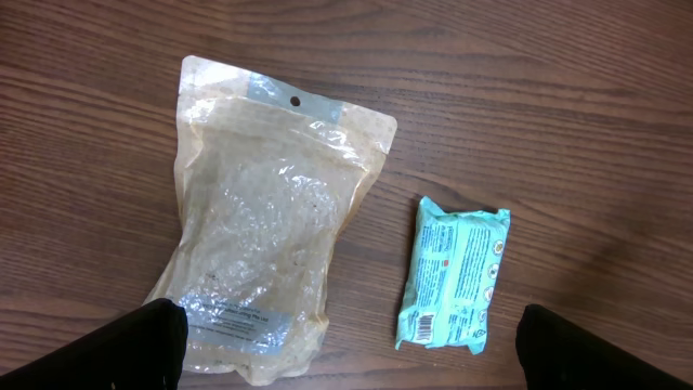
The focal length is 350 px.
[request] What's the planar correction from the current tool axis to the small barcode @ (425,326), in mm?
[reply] right by 64 mm / down by 151 mm
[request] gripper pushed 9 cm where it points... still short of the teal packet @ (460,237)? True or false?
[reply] true
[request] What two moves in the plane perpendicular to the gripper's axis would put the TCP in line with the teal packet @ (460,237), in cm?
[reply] right by 8.9 cm / down by 7.8 cm
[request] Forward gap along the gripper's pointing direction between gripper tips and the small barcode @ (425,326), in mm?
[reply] 141 mm
